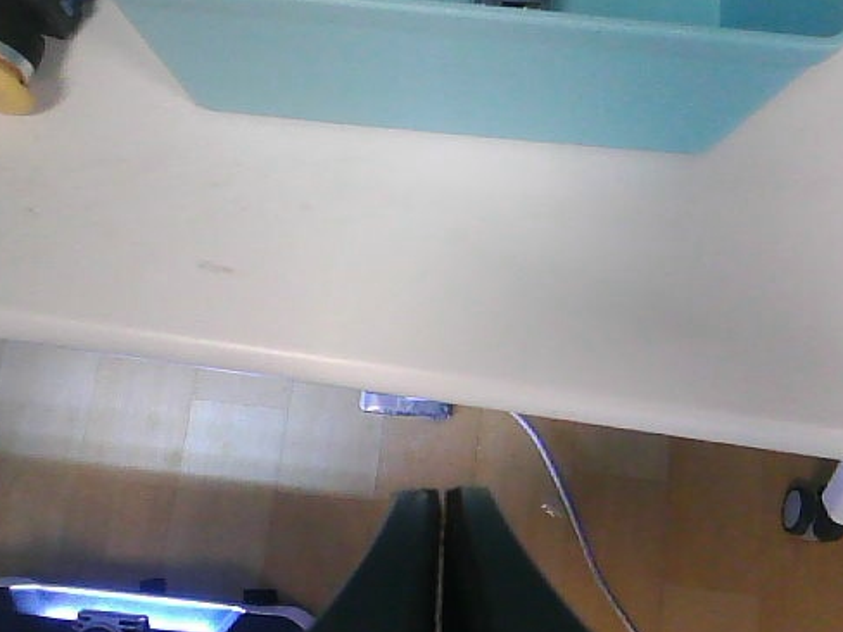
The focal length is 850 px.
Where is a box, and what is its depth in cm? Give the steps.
Position in the image: (462, 56)
Opposite edges: (156, 51), (831, 51)
Apparent size = 831 - 156 = 675 px
Actual size: about 21.7 cm
Depth = focal length * actual size / apparent size = 850 * 21.7 / 675 = 27.3 cm
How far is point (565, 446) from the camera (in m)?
1.114
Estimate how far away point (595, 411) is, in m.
0.333
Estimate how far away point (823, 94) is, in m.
0.361
